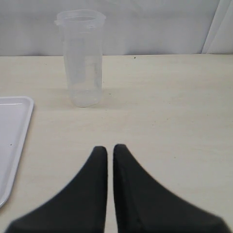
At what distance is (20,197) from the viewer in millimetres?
320

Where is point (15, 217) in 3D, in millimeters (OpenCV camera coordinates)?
(-125, 125, 298)

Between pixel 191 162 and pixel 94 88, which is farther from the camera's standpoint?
pixel 94 88

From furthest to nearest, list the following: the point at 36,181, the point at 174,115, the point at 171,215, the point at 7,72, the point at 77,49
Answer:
the point at 7,72, the point at 174,115, the point at 77,49, the point at 36,181, the point at 171,215

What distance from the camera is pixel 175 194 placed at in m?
0.337

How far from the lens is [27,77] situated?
59.5 centimetres

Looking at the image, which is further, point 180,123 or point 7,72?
point 7,72

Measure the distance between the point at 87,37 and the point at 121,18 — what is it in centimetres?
30.1

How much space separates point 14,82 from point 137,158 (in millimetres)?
366

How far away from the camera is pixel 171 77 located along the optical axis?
61.4 cm

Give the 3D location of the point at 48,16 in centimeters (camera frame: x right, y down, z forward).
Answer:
(-18.5, -27.4, 63.7)

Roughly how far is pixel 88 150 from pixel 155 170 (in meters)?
0.111

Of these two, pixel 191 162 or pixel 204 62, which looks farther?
pixel 204 62

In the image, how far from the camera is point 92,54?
425 mm

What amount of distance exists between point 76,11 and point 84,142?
0.805 feet

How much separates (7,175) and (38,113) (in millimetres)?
154

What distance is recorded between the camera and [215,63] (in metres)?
0.691

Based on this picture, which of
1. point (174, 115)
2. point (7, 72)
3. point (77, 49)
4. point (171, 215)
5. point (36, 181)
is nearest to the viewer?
point (171, 215)

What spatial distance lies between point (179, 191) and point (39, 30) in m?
0.560

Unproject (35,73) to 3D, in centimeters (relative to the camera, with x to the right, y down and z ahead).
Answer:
(-21.2, -11.4, 61.4)

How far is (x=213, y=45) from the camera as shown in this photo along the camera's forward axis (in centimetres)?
71.9

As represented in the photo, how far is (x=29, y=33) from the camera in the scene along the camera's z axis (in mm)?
662

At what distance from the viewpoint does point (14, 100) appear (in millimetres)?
496
